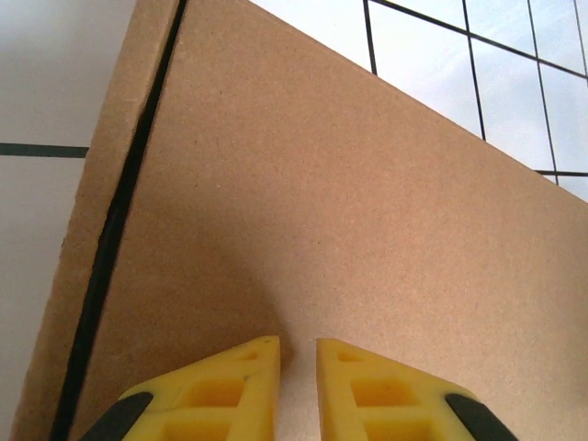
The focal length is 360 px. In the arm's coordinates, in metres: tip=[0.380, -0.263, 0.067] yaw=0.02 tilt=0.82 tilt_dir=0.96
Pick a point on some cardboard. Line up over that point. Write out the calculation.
Cardboard: pixel (309, 206)
Where the gripper would land: (279, 349)
Error right in the picture ≈ 0.009 m
Error up in the picture ≈ 0.042 m
Picture right, in the arm's axes = (cos(yaw), sin(yaw)) = (cos(0.02), sin(0.02)) = (1.000, 0.020)
Picture up, in the arm's axes = (-sin(yaw), cos(yaw)) = (-0.020, 1.000)
Move = error right × picture right + error up × picture up = 0.009 × (1.000, 0.020) + 0.042 × (-0.020, 1.000) = (0.008, 0.042) m
New position = tip + move = (0.380, -0.263) + (0.008, 0.042) = (0.388, -0.221) m
Length of the move = √(0.008² + 0.042²) = 0.043 m
Lined up already (within 0.02 m)? 0.043 ≥ 0.02, so no
